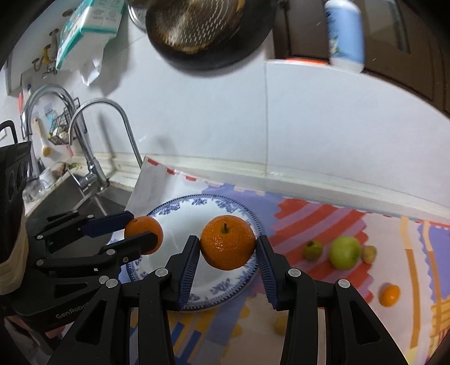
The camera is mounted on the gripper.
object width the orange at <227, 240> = 0.038 m
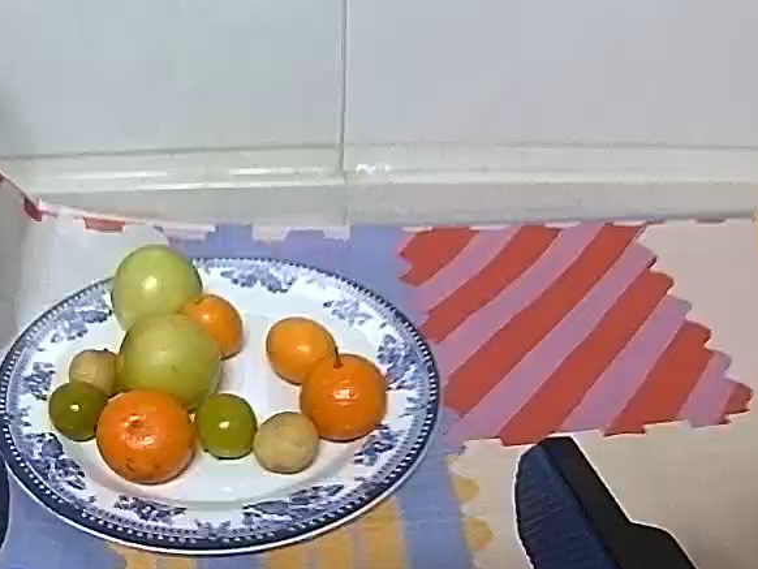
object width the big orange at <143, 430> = 0.042 m
